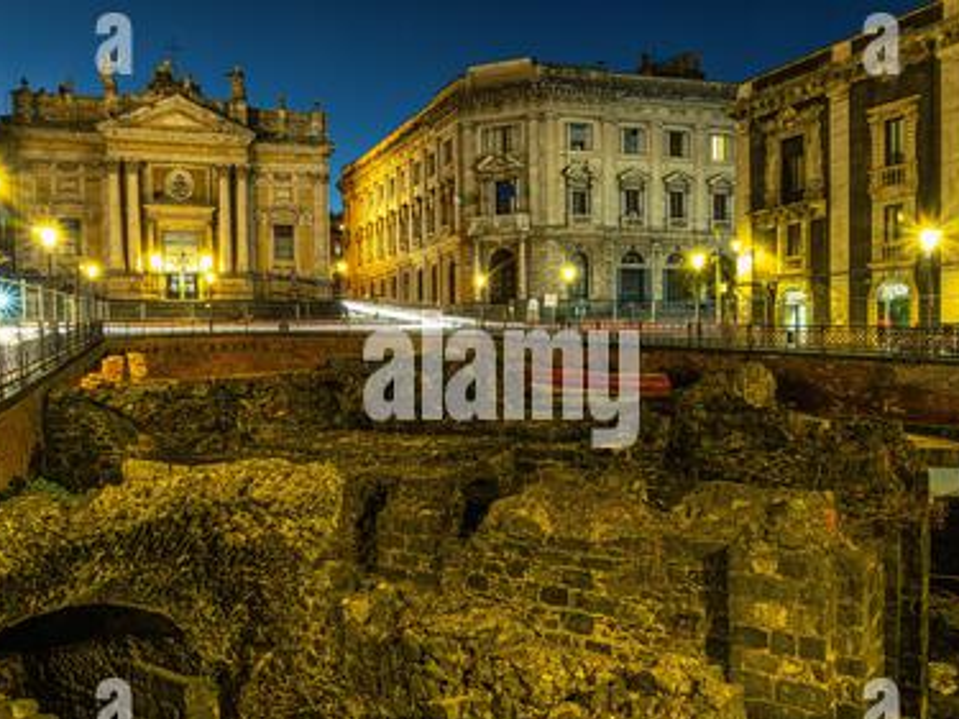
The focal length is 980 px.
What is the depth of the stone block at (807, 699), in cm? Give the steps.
Opposite edges: (775, 692), (832, 701)
Actual span ≈ 39.4 cm
Apparent span = √((832 − 775)² + (701 − 692)²) = 58 px
Distance from the camera = focal length × actual span ÷ apparent span = 980 × 39.4 ÷ 58 = 665.7 cm
